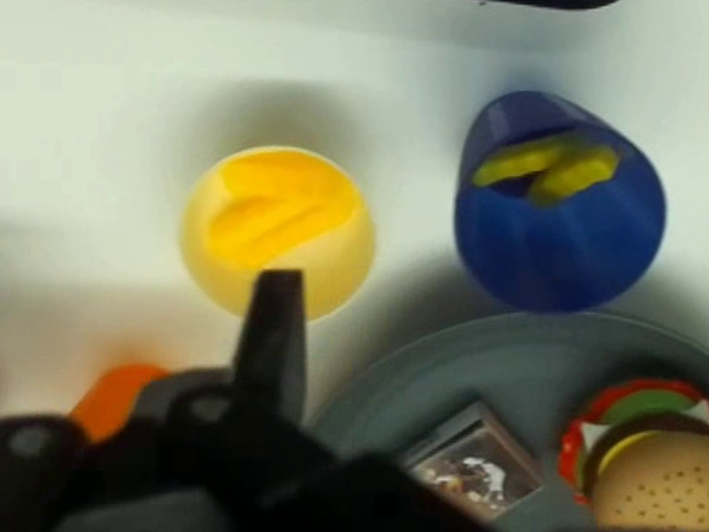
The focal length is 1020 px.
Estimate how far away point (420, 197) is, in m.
0.453
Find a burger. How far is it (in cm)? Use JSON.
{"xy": [666, 476], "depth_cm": 44.3}
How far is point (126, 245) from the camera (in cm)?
45.8
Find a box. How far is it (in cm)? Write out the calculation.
Pixel: (478, 462)
Edges: (438, 426), (508, 507)
Size in pixels = √((508 - 438)² + (507 - 426)²) = 107 px
Actual size ≈ 5.2 cm
Depth = focal length · actual size / size in pixels = 1020 · 5.2 / 107 = 49.6 cm
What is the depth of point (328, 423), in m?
0.472
